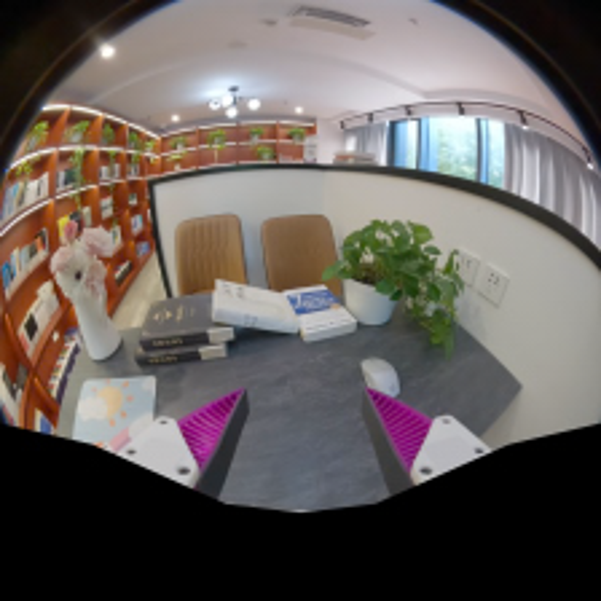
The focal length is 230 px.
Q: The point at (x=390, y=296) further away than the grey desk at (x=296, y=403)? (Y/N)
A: Y
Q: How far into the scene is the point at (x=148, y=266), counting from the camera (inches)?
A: Around 120.3 in
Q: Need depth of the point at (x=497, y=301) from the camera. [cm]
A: Around 46.2 cm
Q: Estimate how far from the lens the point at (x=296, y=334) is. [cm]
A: Around 58.7 cm
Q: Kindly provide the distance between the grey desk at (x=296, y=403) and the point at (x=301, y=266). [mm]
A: Around 870 mm
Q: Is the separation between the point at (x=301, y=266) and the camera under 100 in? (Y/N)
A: Y
